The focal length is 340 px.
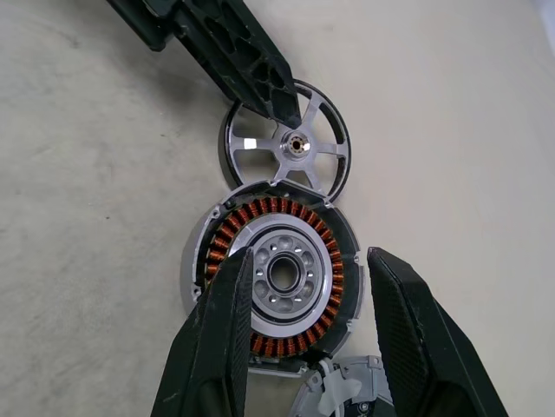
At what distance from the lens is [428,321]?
2.78 inches

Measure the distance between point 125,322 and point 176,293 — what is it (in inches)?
0.92

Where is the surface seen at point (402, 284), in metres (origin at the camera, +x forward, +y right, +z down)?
(0.080, 0.030, 0.018)

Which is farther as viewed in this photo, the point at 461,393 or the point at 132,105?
the point at 132,105

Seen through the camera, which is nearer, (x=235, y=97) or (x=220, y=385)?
(x=220, y=385)

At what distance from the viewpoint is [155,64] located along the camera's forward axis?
0.556ft

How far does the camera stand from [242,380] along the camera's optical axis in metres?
0.074

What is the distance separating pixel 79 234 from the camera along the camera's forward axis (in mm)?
136

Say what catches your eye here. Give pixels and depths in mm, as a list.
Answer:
- spoked rotor [287, 145]: 173 mm
- motor housing [272, 281]: 149 mm

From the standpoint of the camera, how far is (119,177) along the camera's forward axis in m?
0.149

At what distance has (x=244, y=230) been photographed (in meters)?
0.144

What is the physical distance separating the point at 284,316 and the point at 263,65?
0.108m

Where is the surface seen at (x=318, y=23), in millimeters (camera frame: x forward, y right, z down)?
(238, 31, -127)

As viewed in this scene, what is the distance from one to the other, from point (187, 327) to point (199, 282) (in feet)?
0.227

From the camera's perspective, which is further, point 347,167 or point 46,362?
point 347,167

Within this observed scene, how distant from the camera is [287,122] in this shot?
0.549 ft

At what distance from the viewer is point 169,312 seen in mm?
144

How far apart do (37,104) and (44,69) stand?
0.056 feet
